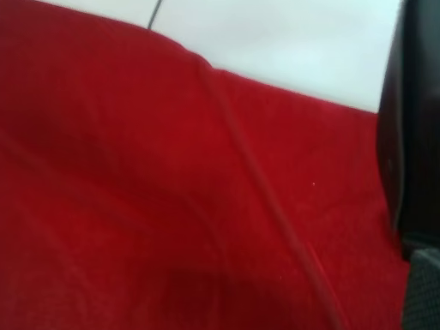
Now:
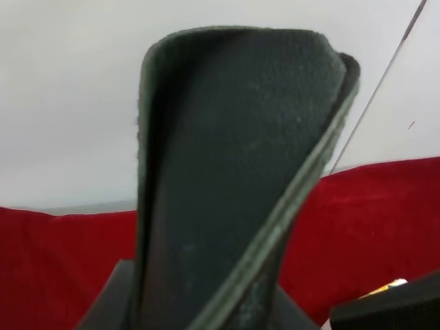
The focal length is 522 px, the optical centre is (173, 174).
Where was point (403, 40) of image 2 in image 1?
out of view
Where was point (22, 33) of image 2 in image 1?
out of view
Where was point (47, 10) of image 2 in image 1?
out of view
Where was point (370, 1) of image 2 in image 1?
out of view
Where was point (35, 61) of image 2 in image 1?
out of view
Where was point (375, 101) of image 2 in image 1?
out of view
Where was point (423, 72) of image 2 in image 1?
out of view
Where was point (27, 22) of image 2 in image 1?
out of view
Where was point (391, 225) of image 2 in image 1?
out of view
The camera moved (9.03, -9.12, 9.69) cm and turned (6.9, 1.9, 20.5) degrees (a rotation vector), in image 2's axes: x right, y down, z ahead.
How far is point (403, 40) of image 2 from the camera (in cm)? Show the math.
Same point in image 1: out of view, so can't triangulate
Estimated depth ~ 37.7 cm
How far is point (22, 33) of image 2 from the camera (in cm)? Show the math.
Same point in image 1: out of view, so can't triangulate
Estimated depth ~ 30.3 cm
